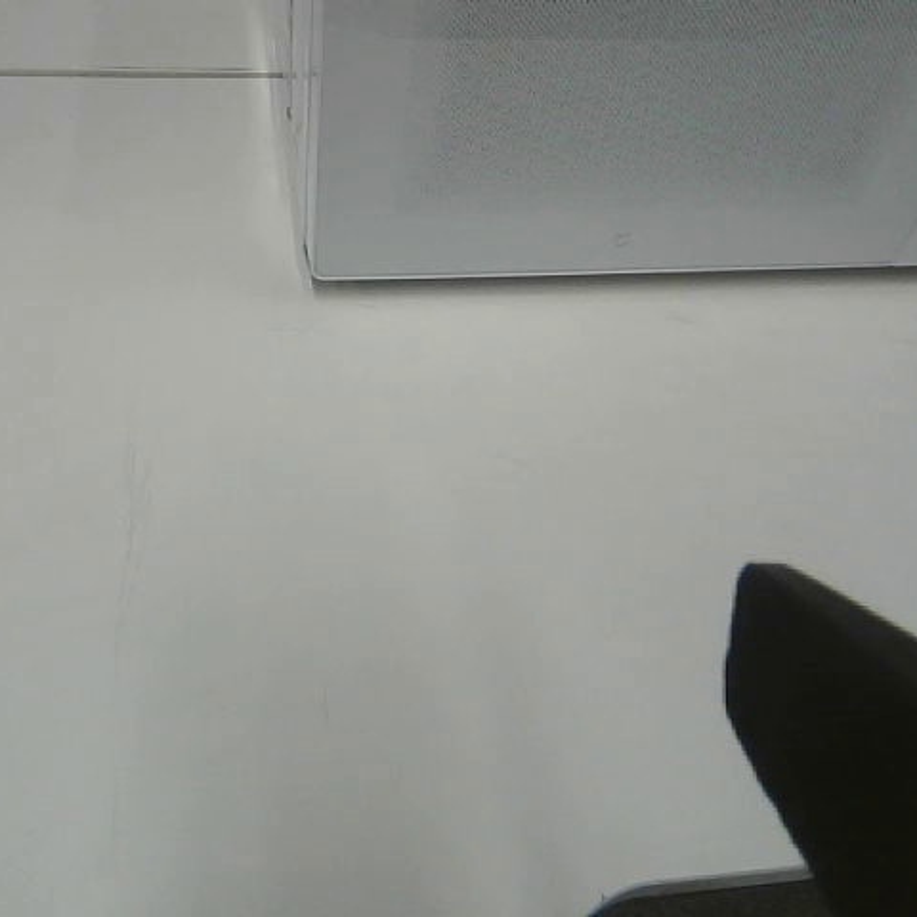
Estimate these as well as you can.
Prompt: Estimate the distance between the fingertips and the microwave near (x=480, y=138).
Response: 39.4 cm

